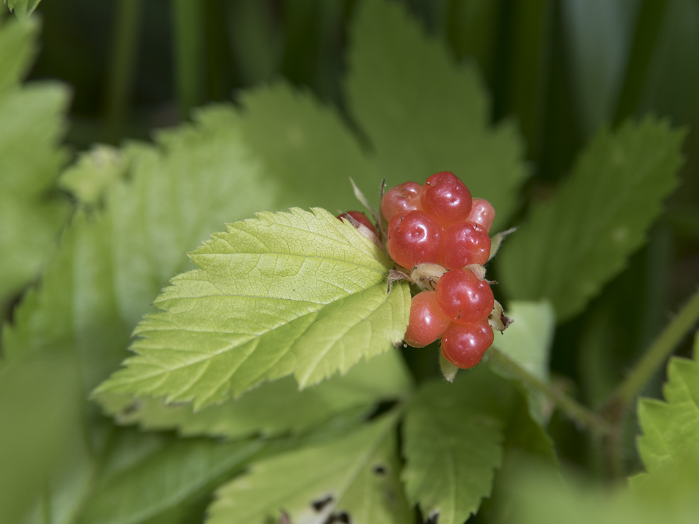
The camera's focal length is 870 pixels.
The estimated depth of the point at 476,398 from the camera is 145 mm.
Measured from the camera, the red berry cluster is 108 mm away.
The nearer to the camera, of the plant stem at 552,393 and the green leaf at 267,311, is the green leaf.
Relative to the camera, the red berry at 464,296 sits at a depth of 103 mm.
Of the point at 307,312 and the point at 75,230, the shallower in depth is the point at 307,312.
